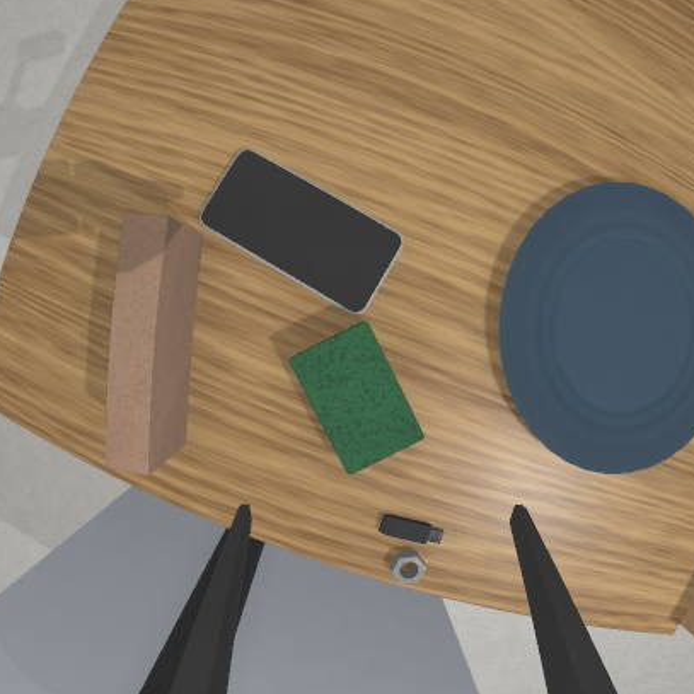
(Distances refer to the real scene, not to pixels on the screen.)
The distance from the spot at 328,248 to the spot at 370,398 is 120 mm.
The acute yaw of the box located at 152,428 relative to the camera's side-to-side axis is 84 degrees.
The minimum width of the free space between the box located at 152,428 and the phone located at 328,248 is 6 mm.
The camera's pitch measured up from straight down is 3 degrees.
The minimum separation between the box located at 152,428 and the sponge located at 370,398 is 84 mm.
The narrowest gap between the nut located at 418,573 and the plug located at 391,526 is 10 mm.
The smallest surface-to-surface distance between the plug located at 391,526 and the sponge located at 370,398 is 54 mm.
